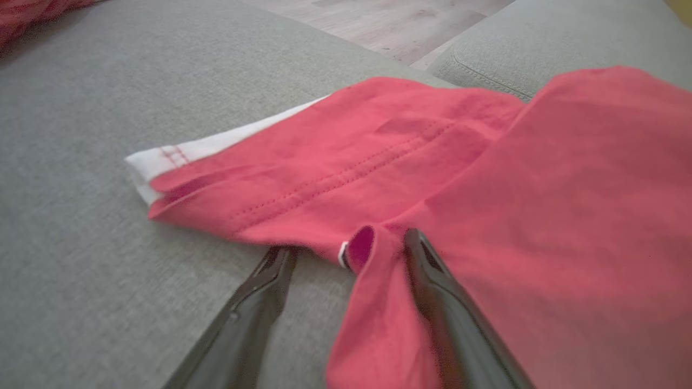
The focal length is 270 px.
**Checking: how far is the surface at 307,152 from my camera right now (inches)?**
Its depth is about 4.8 in.

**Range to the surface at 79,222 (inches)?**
Its depth is about 3.7 in.

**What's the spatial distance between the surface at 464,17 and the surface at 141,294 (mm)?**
About 1998 mm, straight-line.

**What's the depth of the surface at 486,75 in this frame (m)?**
It's 0.340 m away.

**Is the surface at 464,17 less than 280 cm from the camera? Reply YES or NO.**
YES

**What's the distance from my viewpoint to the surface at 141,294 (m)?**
Estimated at 0.082 m.

